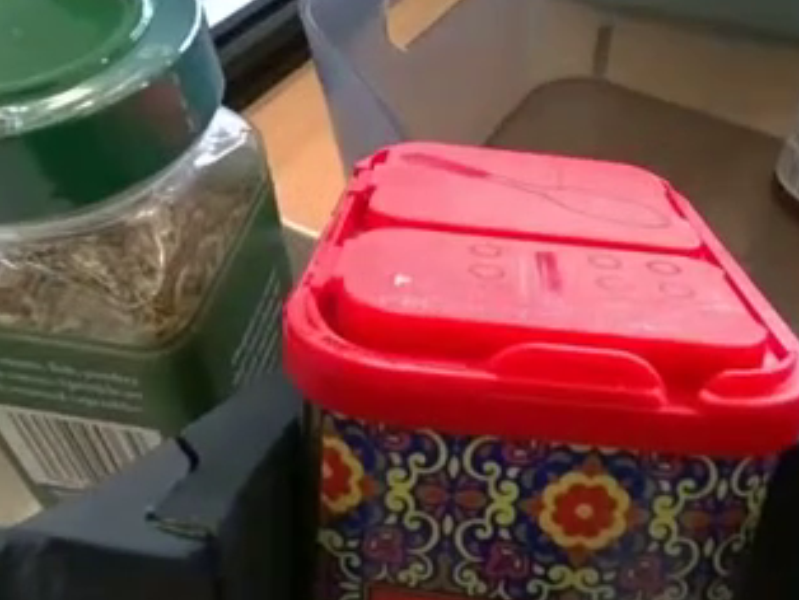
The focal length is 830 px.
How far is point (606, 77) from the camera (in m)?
0.281
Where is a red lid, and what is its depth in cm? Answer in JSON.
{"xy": [530, 306], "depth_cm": 7.1}
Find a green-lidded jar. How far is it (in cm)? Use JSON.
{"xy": [49, 143], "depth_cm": 8.9}
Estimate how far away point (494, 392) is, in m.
0.066
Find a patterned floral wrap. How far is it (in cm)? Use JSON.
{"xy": [535, 527], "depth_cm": 7.1}
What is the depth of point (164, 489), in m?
0.065
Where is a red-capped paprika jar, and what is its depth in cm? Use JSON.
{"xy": [553, 369], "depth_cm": 6.7}
